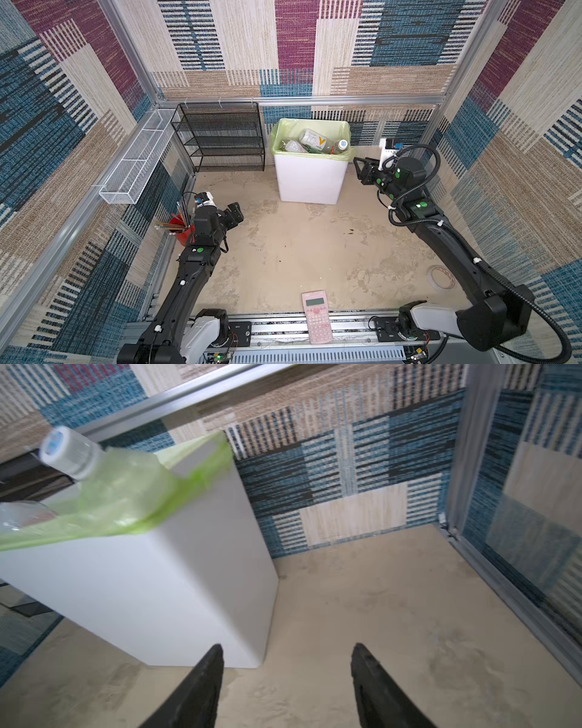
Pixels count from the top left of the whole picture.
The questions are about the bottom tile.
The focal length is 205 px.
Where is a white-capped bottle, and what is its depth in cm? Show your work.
Location: (68, 452)
Edge pixels: (60, 471), (80, 434)
Apparent size = sqrt((80 - 60)**2 + (471 - 434)**2) = 42 px
Physical size ~ 2.9 cm
Depth = focal length * physical size / apparent size = 205 * 2.9 / 42 = 14.2 cm
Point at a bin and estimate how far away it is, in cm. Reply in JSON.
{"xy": [157, 578], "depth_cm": 21.8}
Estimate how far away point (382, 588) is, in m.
0.405
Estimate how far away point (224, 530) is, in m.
0.283
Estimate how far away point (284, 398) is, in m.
0.377
